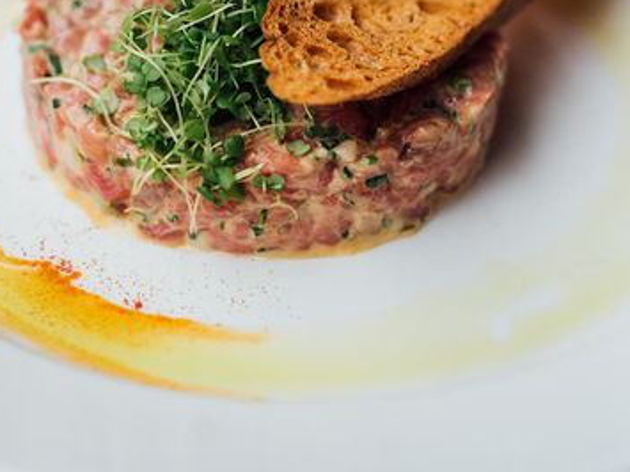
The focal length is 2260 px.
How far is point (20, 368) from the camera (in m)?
0.398
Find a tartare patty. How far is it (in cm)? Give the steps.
Location: (279, 165)
Endpoints: (23, 59), (467, 183)
Span in pixels = √((467 - 23)² + (183 - 59)²) = 461 px
Physical span ≈ 9.1 cm
Distance = focal length · physical span / span in pixels = 2260 · 9.1 / 461 = 44.6 cm
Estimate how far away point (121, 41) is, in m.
0.455
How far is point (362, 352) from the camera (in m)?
0.424
